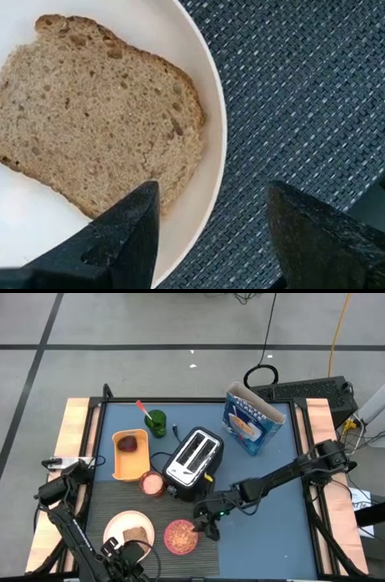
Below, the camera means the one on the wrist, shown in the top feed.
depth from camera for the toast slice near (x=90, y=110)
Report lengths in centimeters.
approx. 17.6 cm
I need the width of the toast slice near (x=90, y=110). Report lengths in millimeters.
approx. 110 mm
